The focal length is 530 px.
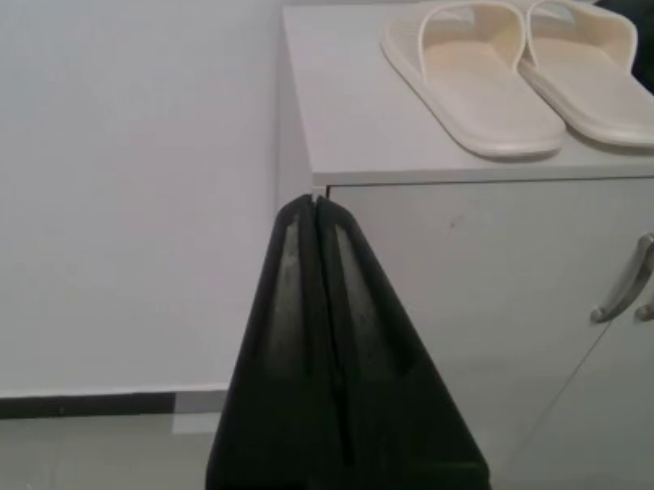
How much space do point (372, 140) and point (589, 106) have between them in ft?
0.523

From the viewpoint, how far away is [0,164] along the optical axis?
639 mm

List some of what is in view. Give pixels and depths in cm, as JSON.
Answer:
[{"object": "cream slippers", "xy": [533, 51], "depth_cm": 43.9}]

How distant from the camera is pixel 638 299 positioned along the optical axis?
491 mm

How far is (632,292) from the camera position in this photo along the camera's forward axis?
1.512ft

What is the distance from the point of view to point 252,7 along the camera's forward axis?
56.8cm

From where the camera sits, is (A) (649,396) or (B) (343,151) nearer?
(B) (343,151)

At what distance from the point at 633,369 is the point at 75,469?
3.089ft

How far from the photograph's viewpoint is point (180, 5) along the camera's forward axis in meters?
0.554

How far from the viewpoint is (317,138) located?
0.361m

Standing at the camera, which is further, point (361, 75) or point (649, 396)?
point (649, 396)

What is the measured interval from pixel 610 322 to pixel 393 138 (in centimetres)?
29.3

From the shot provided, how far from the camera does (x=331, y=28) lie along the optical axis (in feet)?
1.697

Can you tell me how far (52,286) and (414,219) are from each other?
2.140 feet

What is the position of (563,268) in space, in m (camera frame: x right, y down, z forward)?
(0.188, 0.019, 0.447)

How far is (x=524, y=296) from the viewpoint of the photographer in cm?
46.2

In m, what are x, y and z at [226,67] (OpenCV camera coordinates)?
(-0.120, -0.208, 0.608)

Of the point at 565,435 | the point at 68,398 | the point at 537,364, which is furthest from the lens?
the point at 68,398
